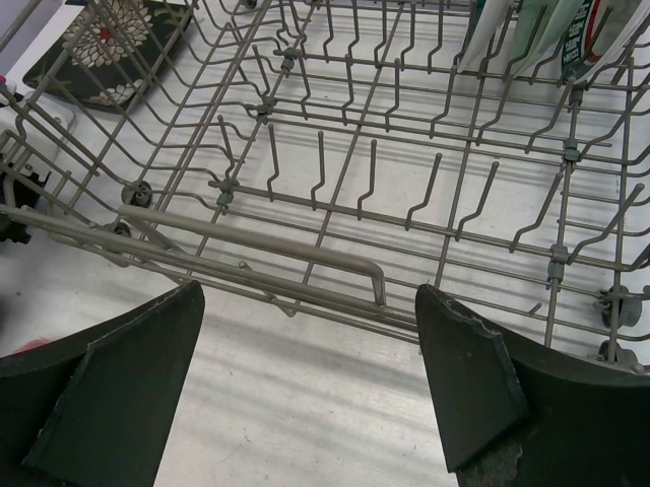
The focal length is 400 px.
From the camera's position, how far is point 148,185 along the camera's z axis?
440mm

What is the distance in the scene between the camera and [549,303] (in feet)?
1.054

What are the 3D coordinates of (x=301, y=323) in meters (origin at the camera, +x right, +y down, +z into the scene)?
(-0.022, 0.068, 0.367)

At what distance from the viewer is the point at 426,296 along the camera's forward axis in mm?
140

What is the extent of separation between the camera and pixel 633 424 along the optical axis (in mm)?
51

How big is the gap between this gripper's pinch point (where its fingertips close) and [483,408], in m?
0.075

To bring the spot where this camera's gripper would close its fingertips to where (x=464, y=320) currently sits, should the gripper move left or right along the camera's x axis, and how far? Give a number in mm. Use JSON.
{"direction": "right", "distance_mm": 44}

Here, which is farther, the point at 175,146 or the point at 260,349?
the point at 175,146

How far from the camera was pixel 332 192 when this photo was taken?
0.414 m

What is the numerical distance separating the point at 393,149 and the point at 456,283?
16.0 cm

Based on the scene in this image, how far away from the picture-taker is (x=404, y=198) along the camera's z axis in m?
0.399

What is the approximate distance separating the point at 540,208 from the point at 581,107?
110 mm

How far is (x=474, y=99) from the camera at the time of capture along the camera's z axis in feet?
1.392

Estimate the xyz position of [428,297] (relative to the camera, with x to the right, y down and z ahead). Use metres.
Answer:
(0.035, 0.017, 0.137)

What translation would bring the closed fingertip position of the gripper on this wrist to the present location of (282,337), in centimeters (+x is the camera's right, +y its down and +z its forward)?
(-3.3, 6.4, 21.5)

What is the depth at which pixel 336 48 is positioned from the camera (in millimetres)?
491

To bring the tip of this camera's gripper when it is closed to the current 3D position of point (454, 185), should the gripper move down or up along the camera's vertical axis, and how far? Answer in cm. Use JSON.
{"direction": "up", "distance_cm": 8.1}

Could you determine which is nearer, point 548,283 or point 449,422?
point 449,422

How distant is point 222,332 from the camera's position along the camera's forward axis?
37.5 centimetres

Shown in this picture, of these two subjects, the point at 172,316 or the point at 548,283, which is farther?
the point at 548,283

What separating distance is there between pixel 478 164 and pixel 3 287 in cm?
52.8

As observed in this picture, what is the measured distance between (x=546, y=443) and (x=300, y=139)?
1.377ft

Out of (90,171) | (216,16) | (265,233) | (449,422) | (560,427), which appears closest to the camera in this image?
(560,427)

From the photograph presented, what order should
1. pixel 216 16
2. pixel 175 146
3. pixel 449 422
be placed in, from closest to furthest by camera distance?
pixel 449 422 → pixel 175 146 → pixel 216 16

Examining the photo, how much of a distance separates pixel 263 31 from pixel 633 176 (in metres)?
0.455

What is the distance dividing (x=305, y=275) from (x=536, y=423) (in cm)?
31.3

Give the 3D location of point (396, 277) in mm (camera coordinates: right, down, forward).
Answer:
(65, 26, 367)
